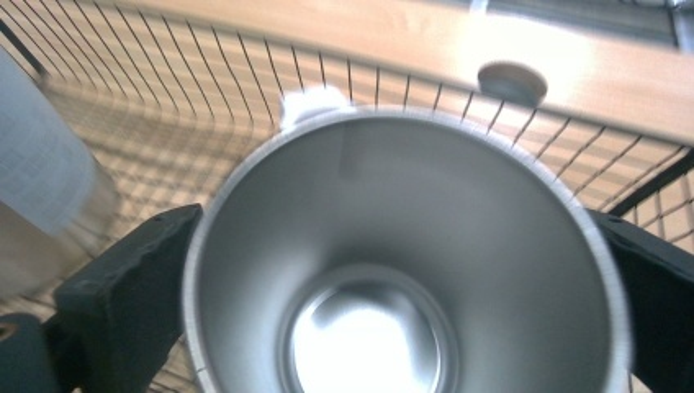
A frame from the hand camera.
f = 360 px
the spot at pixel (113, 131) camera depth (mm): 230
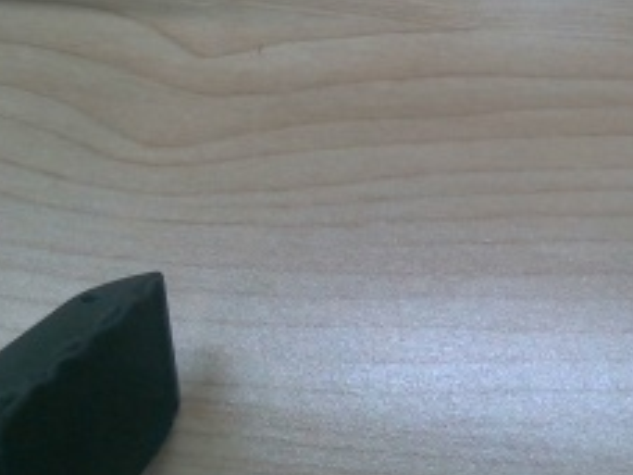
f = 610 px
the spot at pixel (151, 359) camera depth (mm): 83
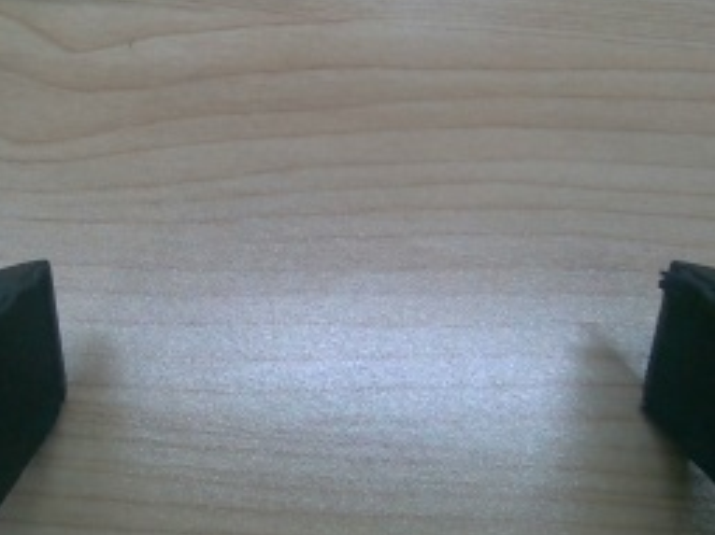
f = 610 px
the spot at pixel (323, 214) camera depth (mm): 115
